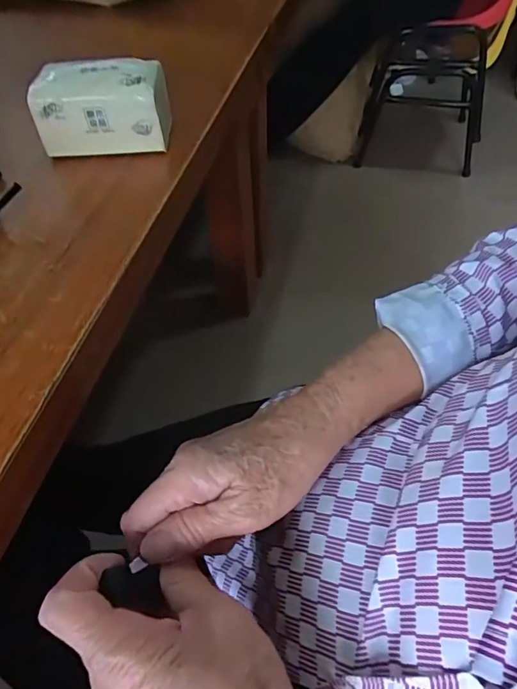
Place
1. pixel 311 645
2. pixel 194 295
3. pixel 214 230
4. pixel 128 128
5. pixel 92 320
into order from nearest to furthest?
pixel 311 645 < pixel 92 320 < pixel 128 128 < pixel 214 230 < pixel 194 295

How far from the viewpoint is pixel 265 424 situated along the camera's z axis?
0.853 feet

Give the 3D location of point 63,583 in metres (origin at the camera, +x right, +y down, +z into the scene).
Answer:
(-0.089, 0.109, 0.218)

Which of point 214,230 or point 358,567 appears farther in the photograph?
point 214,230

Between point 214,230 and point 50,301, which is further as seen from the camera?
point 214,230

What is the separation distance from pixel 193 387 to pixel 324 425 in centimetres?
82.9

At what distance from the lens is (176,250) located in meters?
1.125

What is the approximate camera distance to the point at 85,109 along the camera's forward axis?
1.617ft

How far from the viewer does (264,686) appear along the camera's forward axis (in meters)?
0.190

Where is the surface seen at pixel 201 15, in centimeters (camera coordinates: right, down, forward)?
(-11.2, -64.6, 93.5)

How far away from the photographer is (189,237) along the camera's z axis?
1100mm

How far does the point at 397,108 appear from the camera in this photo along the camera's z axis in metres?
1.391

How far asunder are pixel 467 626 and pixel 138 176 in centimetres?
51.7

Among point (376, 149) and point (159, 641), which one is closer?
point (159, 641)

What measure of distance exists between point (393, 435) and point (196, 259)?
37.33 inches

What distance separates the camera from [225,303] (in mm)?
1227

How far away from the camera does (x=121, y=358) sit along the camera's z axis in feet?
3.170

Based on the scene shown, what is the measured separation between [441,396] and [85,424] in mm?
688

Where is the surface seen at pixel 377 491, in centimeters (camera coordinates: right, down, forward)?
(6.3, 7.8, 25.3)

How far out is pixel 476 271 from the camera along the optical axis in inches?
11.85

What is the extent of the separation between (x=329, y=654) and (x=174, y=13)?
1038mm

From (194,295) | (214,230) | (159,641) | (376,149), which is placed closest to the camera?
(159,641)

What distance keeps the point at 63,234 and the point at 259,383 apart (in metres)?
0.762
